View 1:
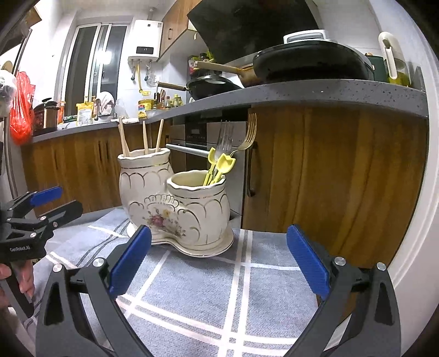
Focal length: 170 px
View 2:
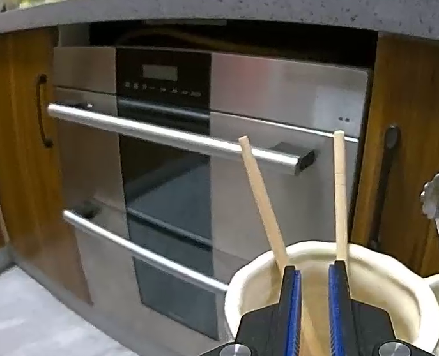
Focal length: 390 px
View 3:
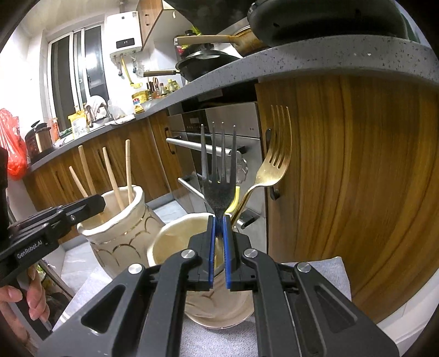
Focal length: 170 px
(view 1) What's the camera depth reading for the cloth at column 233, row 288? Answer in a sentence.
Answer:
In camera coordinates, the cloth at column 233, row 288 has a depth of 18.1 cm.
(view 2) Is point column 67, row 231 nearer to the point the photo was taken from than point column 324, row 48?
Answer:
No
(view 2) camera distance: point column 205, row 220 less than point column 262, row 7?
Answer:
No
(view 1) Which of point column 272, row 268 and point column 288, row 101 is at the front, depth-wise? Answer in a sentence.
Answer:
Comparing how far point column 272, row 268 and point column 288, row 101 are from the camera, the nearer is point column 272, row 268.
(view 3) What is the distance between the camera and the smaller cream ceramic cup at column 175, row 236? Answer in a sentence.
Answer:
The picture puts the smaller cream ceramic cup at column 175, row 236 at a depth of 15.4 cm.
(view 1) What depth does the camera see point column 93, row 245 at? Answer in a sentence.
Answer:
Point column 93, row 245 has a depth from the camera of 23.1 cm.
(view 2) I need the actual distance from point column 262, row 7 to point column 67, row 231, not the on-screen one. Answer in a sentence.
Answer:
In the real scene, point column 262, row 7 and point column 67, row 231 are separated by 67.9 cm, point to point.
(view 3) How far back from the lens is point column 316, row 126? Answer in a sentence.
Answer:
From where the picture was taken, point column 316, row 126 is about 21.6 cm away.
